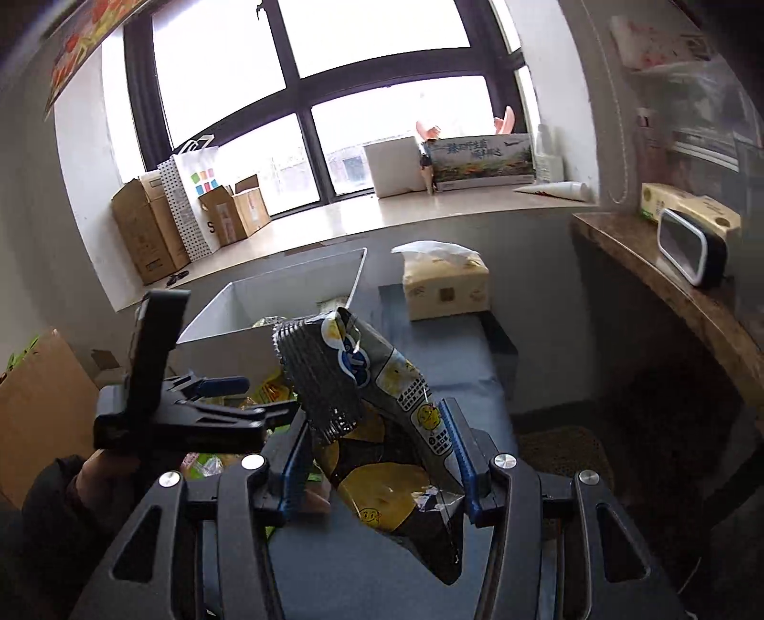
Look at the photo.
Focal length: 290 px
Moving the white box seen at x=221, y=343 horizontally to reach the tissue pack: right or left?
right
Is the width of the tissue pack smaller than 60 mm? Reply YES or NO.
NO
